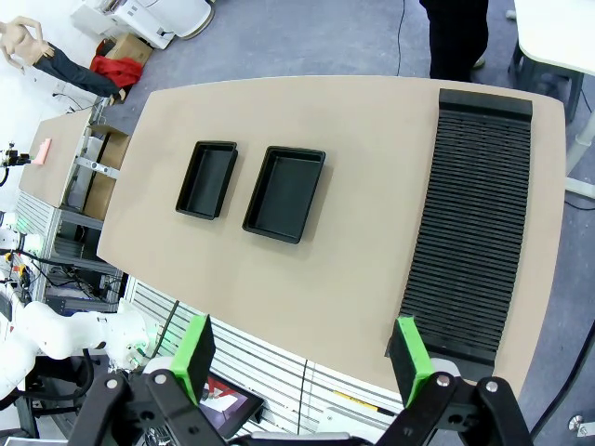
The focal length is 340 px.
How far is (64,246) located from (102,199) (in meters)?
0.647

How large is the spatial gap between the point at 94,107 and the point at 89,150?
1.187 meters

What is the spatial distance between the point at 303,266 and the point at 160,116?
70.4cm

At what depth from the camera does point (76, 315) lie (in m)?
0.796

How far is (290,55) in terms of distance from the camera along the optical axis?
190.9 centimetres

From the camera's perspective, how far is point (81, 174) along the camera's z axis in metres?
2.128

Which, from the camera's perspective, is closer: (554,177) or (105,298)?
(554,177)

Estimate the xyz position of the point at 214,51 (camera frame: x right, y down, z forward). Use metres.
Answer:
(-0.652, -1.410, 2.277)

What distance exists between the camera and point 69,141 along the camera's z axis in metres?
1.621

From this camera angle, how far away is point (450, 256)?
1.647 ft

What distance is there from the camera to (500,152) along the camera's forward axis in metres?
0.491

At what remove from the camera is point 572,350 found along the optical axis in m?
1.003

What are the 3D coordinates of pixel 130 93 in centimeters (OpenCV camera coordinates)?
(-161.6, -134.1, 273.9)

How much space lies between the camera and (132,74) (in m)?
2.625

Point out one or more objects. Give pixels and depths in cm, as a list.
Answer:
- long black ribbed rack (471,228): 49.5 cm

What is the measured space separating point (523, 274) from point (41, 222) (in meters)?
2.250

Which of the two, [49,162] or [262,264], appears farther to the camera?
[49,162]

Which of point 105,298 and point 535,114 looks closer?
point 535,114
